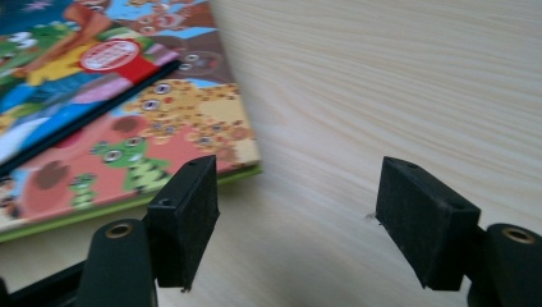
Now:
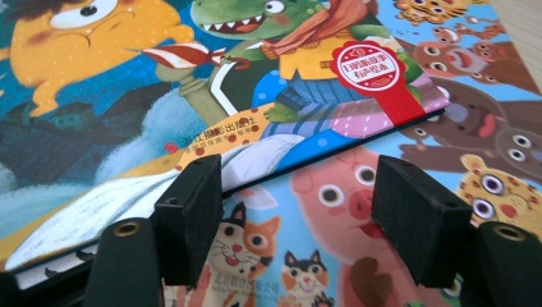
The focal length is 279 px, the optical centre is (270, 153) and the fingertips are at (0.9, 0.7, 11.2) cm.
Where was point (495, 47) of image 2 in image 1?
[194, 7]
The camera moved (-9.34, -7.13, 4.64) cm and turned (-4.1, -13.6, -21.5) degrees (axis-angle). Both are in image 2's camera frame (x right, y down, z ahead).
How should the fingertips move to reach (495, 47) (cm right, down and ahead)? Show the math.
In image 1: (194, 7)
Lens distortion: small
Corrected for the turn = (194, 7) rotated by (4.1, 13.6, 21.5) degrees = (322, -23)
Shift in x = 322 - 495 = -173 px
Pixels from centre = 322 - 270 = 52 px
Depth = (focal length * move right - pixels from centre * move ahead) / shift = (279 * (-9.34) - 52 * 4.64) / (-173) = (-2605.86 - 241.28) / (-173) = -2847.14 / (-173) = 16.5 cm
Right of the camera = (x - centre x) * depth / focal length = (495 - 270) * 16.5 / 279 = 13.3 cm
Down from the camera = (y - centre y) * depth / focal length = (47 - 153) * 16.5 / 279 = -6.3 cm
Offset = (right, down, depth) - fingertips = (13.3, -6.3, 16.5) - (0.9, 0.7, 11.2) = (12.4, -7.0, 5.3) cm
Between the fingers? no
